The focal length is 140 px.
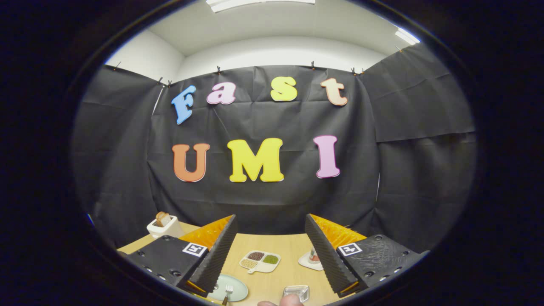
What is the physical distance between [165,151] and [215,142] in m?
0.481

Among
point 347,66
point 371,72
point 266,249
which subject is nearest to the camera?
point 266,249

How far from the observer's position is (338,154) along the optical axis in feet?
2.878

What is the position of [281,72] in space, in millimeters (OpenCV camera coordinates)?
(49, -782, 915)

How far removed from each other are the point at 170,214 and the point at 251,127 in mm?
1054

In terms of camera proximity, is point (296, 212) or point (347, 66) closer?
point (296, 212)

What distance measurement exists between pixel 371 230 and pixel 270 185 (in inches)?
38.29

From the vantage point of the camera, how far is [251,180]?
852 millimetres

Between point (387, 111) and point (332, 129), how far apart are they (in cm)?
50.6

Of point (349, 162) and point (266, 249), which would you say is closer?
point (266, 249)

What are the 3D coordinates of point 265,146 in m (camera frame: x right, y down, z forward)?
(-0.068, -0.068, 0.882)

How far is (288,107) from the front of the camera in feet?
2.960

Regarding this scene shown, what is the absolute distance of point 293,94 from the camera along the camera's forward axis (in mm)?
917

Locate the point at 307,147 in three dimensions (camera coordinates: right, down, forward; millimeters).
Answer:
(204, -60, 884)

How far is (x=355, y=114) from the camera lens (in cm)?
89.3

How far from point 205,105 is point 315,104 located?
2.785ft

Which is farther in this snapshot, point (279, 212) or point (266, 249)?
point (279, 212)

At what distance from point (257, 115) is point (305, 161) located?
48.2cm

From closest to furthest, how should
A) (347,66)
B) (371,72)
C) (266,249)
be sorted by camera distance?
(266,249), (371,72), (347,66)

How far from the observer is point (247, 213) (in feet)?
2.677

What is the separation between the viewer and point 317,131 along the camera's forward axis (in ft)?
2.940

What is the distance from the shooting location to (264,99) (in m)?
0.912

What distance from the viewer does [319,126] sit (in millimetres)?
901
